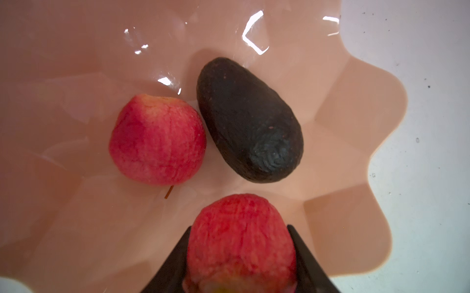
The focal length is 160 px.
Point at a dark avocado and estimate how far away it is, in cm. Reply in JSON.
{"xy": [249, 121], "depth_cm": 9.9}
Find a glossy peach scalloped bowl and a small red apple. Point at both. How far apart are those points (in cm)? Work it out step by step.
Glossy peach scalloped bowl: pixel (343, 152), depth ≈ 13.1 cm
Small red apple: pixel (158, 139), depth ≈ 8.8 cm
Offset across the image ≈ 12.7 cm
Depth offset = 13.1 − 8.8 = 4.3 cm
Total distance = √(offset across the image² + depth offset²) = √(12.7² + 4.3²) = 13.4 cm
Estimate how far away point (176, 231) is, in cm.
12.9
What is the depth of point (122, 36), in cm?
10.7
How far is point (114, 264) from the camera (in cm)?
10.4
